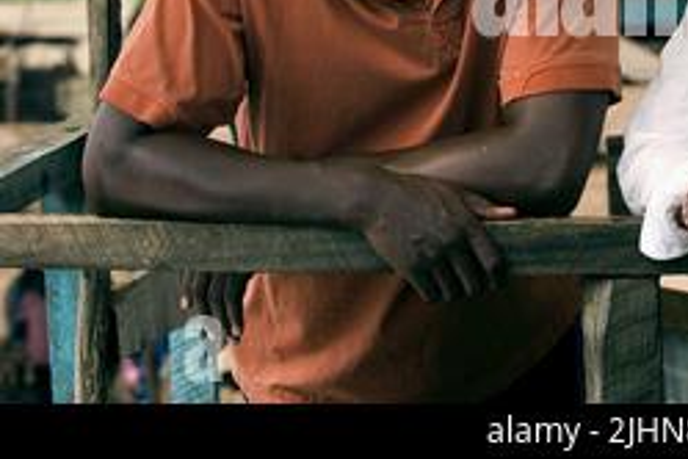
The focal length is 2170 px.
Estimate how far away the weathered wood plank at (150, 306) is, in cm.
368.6
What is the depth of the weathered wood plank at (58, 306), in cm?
323.4
